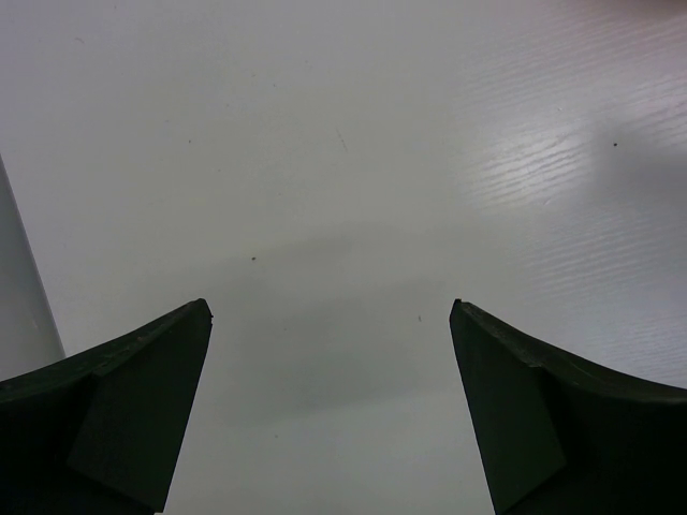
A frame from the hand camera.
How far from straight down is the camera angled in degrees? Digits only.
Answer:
14
